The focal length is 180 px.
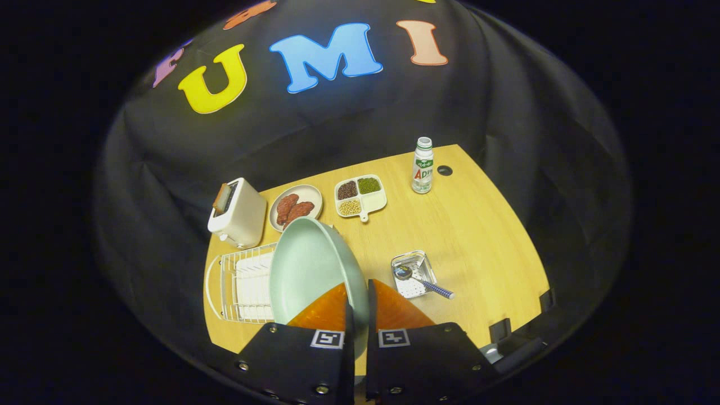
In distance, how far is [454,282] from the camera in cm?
35.3

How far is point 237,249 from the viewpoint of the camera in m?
0.51

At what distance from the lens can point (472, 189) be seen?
0.50 metres

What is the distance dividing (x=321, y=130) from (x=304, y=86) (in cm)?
21.1

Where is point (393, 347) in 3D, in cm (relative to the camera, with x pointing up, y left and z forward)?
(-6.8, -1.2, 5.7)

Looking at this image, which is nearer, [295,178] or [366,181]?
[366,181]

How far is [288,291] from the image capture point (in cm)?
21.9

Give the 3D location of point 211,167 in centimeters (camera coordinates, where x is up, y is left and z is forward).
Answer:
(20.7, 65.0, 55.7)

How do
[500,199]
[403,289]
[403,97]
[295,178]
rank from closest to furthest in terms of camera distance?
[403,289] → [500,199] → [403,97] → [295,178]

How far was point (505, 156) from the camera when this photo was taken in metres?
0.62

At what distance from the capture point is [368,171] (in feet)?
2.05

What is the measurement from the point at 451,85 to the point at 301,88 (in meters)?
0.56

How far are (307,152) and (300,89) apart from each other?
29.5 cm

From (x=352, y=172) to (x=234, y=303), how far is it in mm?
649

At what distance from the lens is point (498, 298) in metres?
0.29

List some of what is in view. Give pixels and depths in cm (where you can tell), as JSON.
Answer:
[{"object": "white toaster", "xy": [239, 214], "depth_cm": 44.7}, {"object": "pale green plate", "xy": [310, 270], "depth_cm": 20.9}, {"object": "small drink bottle", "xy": [422, 166], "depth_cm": 43.2}, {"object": "white wire dish rack", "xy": [239, 287]}, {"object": "little metal basket", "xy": [415, 273], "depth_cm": 36.3}]

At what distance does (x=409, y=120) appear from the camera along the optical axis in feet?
2.09

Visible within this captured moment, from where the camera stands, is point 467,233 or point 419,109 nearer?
point 467,233
